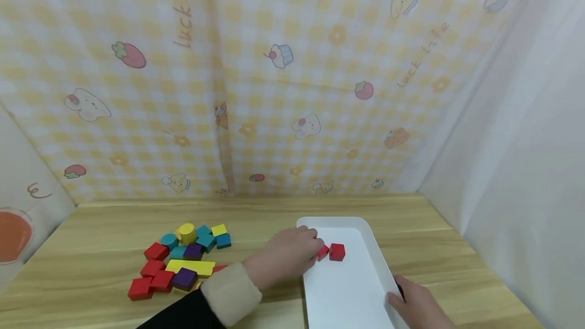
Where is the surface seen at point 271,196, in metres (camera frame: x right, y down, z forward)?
(-0.072, 0.105, 0.632)

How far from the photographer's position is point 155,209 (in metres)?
0.558

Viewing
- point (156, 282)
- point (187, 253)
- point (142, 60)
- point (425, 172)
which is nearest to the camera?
point (142, 60)

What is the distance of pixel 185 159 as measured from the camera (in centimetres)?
50.3

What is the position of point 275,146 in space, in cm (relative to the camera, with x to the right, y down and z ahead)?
(-4.7, -4.6, 49.8)

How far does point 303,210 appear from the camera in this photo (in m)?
0.597

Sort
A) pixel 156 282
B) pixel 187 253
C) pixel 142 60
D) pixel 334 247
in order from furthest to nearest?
pixel 334 247 → pixel 187 253 → pixel 156 282 → pixel 142 60

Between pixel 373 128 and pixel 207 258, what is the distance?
51.0 cm

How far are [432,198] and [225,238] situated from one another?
2.088 ft

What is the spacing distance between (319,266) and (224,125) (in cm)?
40.5

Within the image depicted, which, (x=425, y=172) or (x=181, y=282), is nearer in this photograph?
(x=181, y=282)

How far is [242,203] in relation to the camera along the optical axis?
597 mm

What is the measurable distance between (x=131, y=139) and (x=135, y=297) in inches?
13.07

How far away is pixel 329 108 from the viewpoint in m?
0.473

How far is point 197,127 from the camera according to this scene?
44.7 centimetres

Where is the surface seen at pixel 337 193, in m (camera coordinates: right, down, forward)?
(0.130, 0.101, 0.670)

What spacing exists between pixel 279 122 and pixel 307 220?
0.267 metres

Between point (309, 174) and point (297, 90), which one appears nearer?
point (297, 90)

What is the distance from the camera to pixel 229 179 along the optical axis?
56.4 centimetres

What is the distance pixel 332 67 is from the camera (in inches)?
16.38

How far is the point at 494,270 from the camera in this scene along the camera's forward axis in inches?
20.22

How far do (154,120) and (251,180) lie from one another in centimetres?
26.2

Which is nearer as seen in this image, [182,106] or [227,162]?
[182,106]
